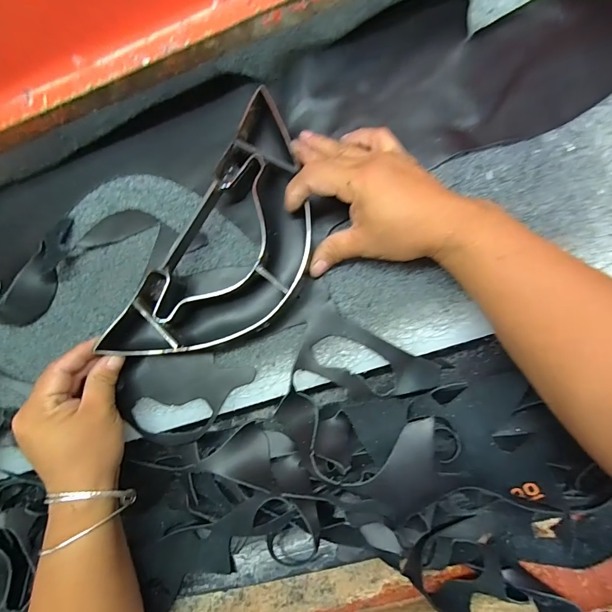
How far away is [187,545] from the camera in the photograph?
329 millimetres

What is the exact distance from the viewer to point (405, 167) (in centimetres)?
25.8

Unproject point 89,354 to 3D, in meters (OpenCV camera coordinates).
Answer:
(-0.186, 0.042, 0.311)

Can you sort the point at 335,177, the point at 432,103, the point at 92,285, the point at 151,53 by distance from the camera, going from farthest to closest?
the point at 92,285 → the point at 432,103 → the point at 151,53 → the point at 335,177

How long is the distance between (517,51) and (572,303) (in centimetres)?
23.1

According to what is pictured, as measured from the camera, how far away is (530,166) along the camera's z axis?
0.30m

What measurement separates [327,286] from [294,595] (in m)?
0.27

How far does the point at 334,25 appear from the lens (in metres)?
0.34

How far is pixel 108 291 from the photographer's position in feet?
1.15

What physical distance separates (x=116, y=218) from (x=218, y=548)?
32.4cm

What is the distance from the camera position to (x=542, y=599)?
0.27 m

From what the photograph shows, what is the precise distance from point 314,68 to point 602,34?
236 mm

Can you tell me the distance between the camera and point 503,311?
0.24m

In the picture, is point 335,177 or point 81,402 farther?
point 81,402

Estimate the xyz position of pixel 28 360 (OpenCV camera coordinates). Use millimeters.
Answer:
(-273, 53, 354)

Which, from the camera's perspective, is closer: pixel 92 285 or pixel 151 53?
pixel 151 53

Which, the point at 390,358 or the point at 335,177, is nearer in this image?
the point at 335,177

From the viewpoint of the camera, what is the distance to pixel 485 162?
30.5 centimetres

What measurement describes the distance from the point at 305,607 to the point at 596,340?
1.005ft

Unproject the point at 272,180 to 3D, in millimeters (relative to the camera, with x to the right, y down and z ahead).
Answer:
(-29, -110, 314)

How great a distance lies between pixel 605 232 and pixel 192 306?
1.145 feet

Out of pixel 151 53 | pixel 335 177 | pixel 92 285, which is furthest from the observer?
pixel 92 285

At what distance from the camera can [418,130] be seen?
31.7 cm
